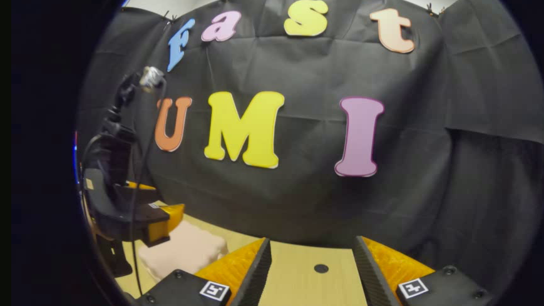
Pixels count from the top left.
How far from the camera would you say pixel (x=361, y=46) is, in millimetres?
641 millimetres

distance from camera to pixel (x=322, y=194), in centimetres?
73.7 centimetres

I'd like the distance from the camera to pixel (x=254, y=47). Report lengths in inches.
30.2 inches

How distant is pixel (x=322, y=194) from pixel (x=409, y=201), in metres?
0.392 metres

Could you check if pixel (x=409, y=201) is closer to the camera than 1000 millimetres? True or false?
true

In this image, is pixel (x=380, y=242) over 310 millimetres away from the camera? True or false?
true

